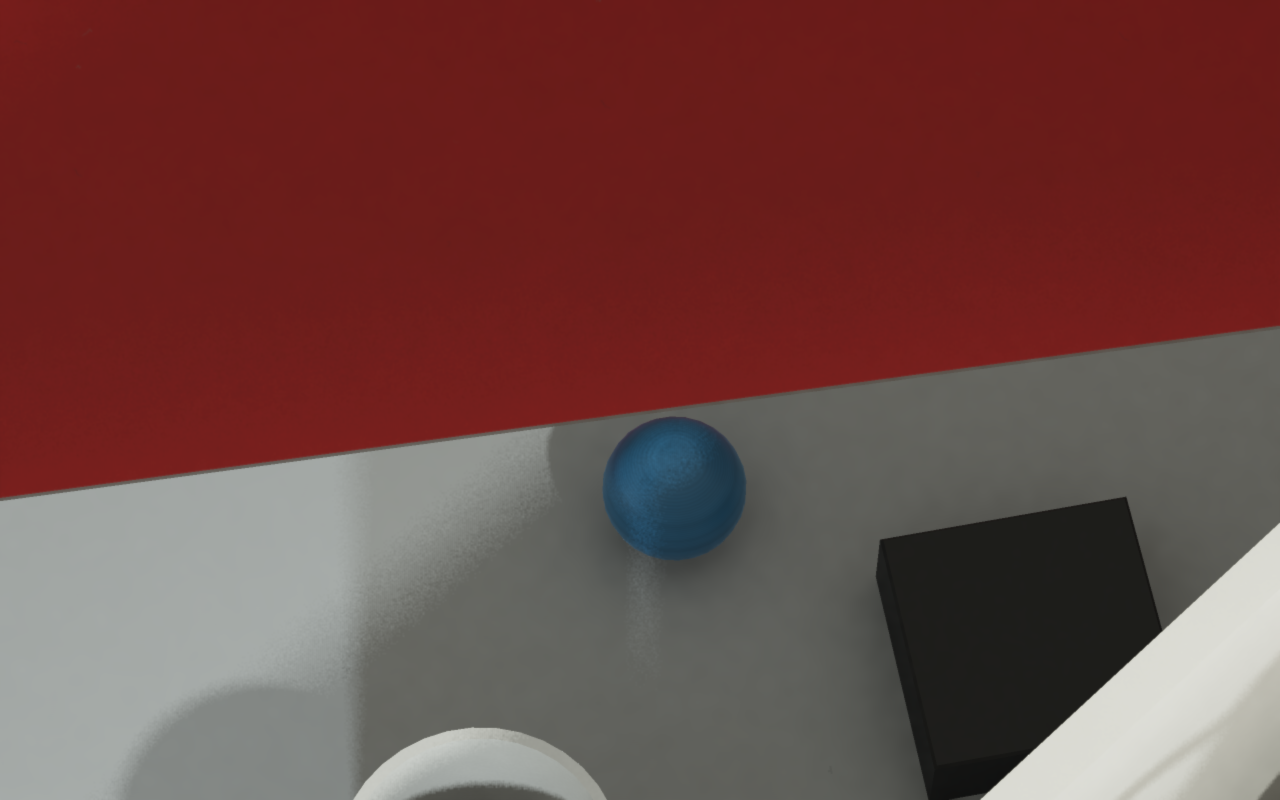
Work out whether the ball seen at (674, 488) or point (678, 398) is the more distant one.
I'd go with point (678, 398).
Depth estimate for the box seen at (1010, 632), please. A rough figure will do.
It's 1107 millimeters away.
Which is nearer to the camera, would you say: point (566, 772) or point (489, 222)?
That's point (566, 772).
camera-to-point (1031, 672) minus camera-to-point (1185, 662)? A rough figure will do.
Point (1031, 672) sits 209 millimeters further back.
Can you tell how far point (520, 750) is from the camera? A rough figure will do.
1036 millimeters from the camera.
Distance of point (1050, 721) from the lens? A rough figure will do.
Approximately 1095 millimeters.
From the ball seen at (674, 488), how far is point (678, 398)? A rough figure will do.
Around 749 millimeters.
